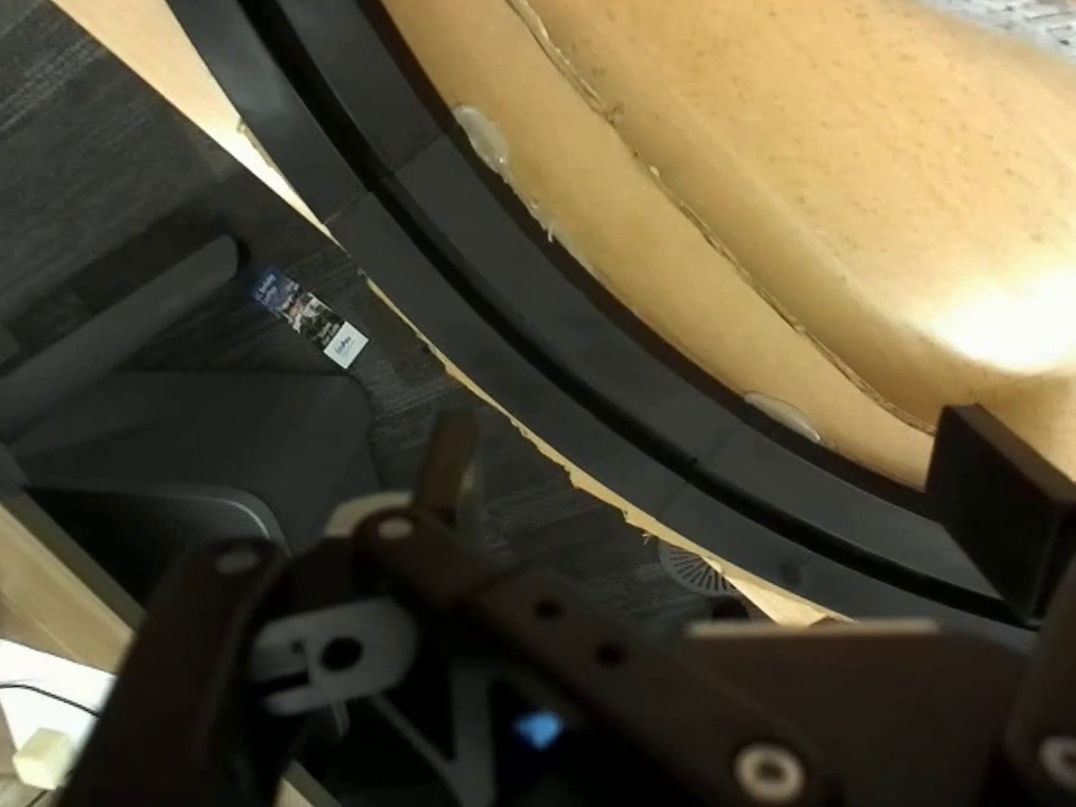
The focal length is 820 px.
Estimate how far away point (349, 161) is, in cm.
30.0
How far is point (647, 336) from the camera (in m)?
0.324
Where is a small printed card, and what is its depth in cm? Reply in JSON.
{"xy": [293, 304], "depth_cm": 150.7}
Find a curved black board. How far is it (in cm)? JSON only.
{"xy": [822, 525], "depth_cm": 34.2}
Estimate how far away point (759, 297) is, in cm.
32.0
